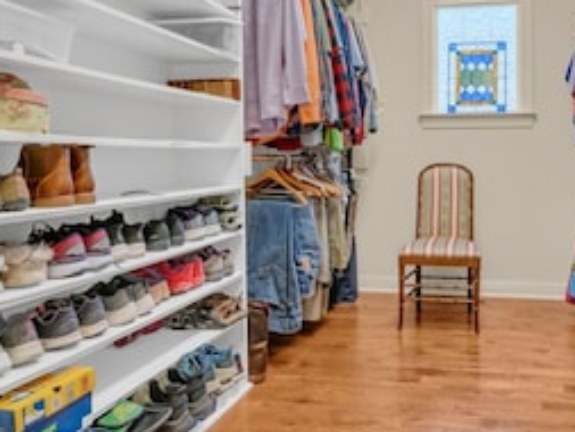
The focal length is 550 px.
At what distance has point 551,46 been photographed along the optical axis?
326cm

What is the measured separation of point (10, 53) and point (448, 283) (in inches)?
114

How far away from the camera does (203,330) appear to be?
2.11 metres

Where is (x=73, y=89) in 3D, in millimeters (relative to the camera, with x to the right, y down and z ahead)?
(-601, -389, 1779)

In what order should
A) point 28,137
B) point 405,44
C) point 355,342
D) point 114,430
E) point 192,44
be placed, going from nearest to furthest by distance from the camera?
1. point 28,137
2. point 114,430
3. point 192,44
4. point 355,342
5. point 405,44

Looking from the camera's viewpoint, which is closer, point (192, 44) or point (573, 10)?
point (192, 44)

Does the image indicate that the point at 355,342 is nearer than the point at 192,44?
No

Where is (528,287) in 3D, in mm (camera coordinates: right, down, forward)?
(1589, 464, 3442)

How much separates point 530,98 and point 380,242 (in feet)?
4.60

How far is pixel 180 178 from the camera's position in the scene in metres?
2.29

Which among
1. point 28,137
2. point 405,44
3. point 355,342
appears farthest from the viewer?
point 405,44

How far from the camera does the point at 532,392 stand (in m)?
2.05

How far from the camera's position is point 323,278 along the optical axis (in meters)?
2.95

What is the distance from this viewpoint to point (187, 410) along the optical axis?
1843mm

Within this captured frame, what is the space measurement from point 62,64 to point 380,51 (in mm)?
2720

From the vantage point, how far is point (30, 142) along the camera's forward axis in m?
1.28

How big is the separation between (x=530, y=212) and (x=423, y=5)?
1.57 metres

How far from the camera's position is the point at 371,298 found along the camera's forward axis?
11.9ft

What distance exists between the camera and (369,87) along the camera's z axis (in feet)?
10.2

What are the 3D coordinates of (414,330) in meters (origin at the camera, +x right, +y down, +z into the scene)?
(0.69, 0.59, 2.90)

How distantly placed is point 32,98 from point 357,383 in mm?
1554

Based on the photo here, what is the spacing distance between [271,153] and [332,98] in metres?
0.50

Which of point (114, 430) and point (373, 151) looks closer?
point (114, 430)
